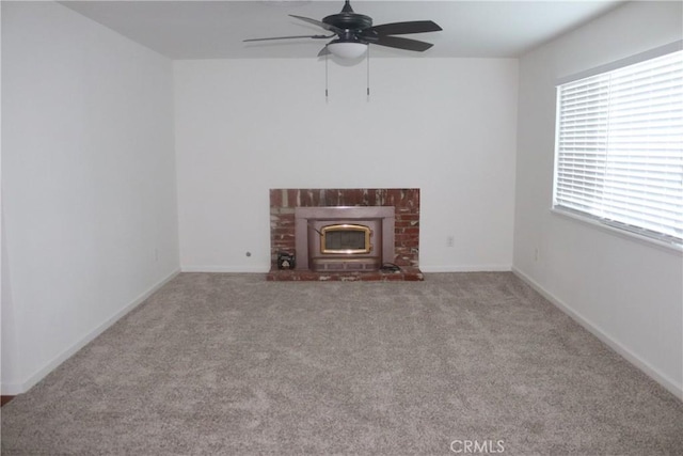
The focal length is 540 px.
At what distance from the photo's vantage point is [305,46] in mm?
4879

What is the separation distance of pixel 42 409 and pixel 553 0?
3728 mm

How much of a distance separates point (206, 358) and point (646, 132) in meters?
3.06

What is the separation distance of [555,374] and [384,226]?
2.76m

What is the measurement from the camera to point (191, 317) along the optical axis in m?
4.31

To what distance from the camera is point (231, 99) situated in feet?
18.5

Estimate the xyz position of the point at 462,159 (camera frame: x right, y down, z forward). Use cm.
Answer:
(129, -72, 573)

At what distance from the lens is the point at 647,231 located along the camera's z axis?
324 centimetres

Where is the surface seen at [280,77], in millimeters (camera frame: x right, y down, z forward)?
(-637, -1562, 5602)

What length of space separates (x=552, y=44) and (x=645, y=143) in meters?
1.75

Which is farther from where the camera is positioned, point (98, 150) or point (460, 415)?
point (98, 150)

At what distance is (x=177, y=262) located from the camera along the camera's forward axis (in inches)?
229

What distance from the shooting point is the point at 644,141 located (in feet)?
10.7

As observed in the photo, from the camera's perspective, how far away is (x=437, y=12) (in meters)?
3.60

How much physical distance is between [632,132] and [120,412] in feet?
11.2

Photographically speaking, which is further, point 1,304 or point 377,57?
point 377,57

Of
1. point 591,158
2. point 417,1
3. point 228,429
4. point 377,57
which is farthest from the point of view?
point 377,57

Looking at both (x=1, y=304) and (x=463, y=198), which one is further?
(x=463, y=198)

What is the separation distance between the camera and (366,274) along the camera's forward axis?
5.47 meters

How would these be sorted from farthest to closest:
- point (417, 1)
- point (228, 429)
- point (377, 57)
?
point (377, 57)
point (417, 1)
point (228, 429)

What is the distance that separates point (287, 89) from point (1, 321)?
11.7 ft

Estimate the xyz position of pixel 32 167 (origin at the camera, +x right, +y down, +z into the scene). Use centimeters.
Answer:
(-178, -35, 310)

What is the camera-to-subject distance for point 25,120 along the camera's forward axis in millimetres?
3029
